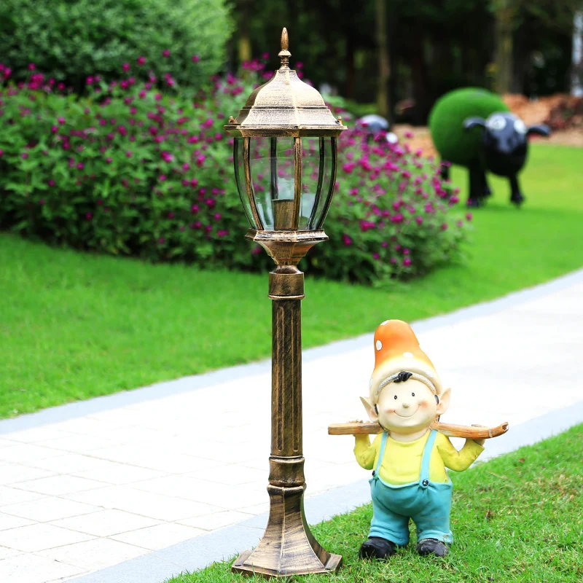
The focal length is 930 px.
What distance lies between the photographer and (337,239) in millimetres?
10883

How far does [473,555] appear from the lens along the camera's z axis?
3.87m

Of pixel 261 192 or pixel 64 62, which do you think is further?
pixel 64 62

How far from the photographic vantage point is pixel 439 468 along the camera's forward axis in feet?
12.5

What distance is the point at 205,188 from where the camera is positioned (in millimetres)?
10727

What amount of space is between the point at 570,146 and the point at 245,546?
28.9 meters

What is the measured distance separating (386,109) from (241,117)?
2900 cm

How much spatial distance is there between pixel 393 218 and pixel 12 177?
14.6ft

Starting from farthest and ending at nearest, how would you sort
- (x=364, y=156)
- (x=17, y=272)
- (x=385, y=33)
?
(x=385, y=33) → (x=364, y=156) → (x=17, y=272)

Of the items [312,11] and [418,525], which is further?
[312,11]

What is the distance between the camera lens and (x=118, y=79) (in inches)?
483

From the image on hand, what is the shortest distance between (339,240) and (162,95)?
3.05 metres

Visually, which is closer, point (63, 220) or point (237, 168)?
point (237, 168)

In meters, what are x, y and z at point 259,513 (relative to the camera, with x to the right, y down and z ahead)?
(-0.16, 1.09, 4.58)

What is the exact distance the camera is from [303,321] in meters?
9.23

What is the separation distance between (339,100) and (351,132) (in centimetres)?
61

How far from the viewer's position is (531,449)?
17.8 feet

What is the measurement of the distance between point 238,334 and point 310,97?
16.9 ft

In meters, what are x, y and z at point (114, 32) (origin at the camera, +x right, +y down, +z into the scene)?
(-2.26, -3.31, 11.94)

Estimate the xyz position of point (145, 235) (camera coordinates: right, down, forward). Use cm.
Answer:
(-172, -66, 1096)

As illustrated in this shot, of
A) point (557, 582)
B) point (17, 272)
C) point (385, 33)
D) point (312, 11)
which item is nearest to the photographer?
point (557, 582)

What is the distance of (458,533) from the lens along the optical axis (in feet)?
13.6

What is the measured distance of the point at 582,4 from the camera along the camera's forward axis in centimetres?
3478
